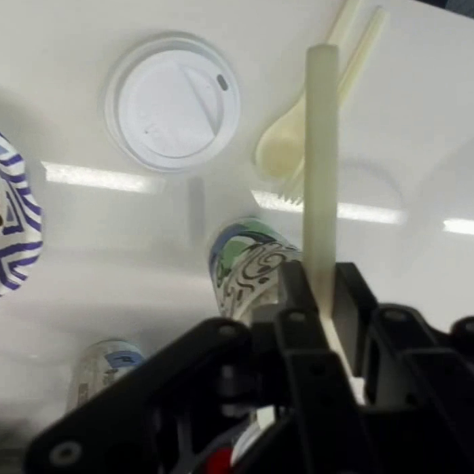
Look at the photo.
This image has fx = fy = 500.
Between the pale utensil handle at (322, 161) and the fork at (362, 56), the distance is 23.1 cm.
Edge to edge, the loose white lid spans 8.9 cm.
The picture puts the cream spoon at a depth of 36.1 cm.
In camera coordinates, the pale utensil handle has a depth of 15.9 cm.
